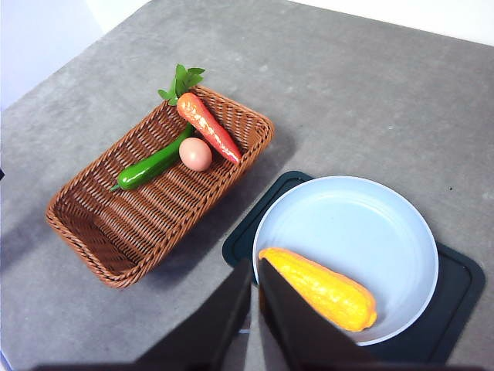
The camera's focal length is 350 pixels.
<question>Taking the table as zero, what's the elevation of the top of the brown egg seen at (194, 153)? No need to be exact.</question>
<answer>6 cm</answer>
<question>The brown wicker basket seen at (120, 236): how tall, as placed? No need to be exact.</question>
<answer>7 cm</answer>
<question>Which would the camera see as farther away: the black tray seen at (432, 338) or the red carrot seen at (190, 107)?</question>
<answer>The red carrot</answer>
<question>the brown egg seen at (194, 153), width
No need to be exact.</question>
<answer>5 cm</answer>
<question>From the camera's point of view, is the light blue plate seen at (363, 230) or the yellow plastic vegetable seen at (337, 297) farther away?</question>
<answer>The light blue plate</answer>
